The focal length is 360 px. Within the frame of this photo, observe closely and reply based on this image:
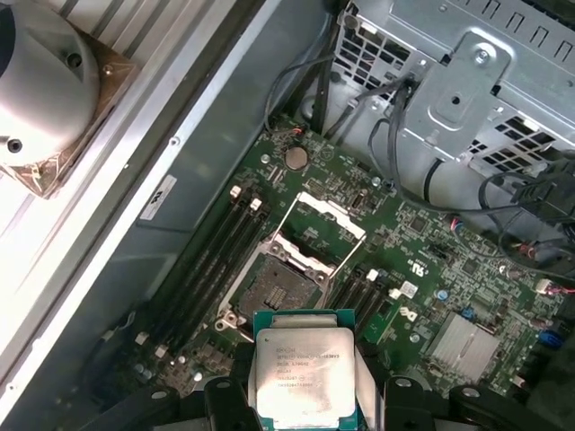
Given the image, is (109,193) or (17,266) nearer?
(109,193)

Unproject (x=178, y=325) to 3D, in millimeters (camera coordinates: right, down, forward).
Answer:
(-94, 93, 312)

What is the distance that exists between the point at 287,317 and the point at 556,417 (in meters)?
0.24

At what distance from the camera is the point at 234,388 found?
0.351ft

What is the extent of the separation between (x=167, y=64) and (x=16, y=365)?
29.1 cm

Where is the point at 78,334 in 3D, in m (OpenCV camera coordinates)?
(-0.132, 0.073, 0.225)

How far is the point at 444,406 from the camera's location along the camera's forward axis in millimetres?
108

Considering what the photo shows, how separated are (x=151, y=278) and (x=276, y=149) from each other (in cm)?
15.6

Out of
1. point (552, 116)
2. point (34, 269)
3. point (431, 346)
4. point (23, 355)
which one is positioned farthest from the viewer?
point (34, 269)

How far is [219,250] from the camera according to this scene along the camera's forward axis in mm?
315

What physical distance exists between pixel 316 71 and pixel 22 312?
36.5 cm

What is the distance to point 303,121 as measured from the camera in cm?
34.1

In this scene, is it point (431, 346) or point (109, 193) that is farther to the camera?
point (431, 346)

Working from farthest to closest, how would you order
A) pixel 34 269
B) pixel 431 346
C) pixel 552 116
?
pixel 34 269, pixel 431 346, pixel 552 116

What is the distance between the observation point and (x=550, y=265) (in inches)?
12.11

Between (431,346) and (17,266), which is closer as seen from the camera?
(431,346)

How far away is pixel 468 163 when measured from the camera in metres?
0.34

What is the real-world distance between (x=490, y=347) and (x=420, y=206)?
132 millimetres

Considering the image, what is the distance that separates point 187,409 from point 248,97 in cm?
20.1

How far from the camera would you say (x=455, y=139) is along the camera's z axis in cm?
23.7

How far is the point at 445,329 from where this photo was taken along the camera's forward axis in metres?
0.30

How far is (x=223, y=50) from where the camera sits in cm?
17.4

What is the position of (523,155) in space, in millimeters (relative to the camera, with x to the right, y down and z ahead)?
(191, -51, 282)
